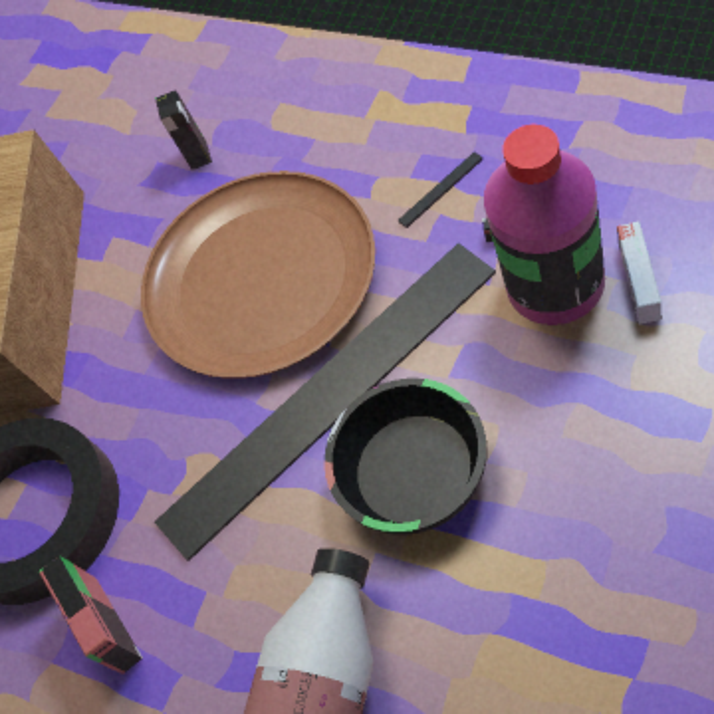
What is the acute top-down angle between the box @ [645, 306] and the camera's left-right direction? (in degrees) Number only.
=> 85
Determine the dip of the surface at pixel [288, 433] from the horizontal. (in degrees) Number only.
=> 0
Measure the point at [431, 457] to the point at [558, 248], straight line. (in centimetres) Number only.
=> 14.5
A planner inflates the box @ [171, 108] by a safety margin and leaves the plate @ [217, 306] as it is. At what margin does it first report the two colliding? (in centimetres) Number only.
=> 3.7
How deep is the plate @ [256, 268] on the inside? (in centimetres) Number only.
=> 1.1
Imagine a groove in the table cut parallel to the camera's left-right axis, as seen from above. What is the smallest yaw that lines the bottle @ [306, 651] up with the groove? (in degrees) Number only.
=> 76
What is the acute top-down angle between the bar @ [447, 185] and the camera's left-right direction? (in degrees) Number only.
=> 41
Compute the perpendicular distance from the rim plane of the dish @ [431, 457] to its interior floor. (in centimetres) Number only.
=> 2.5
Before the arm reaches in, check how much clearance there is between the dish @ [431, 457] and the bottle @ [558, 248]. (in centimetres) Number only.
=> 7.3
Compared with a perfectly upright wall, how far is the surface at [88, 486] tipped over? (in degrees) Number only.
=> 90
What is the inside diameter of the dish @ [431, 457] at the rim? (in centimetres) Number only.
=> 8.6
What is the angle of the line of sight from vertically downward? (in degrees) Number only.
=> 33
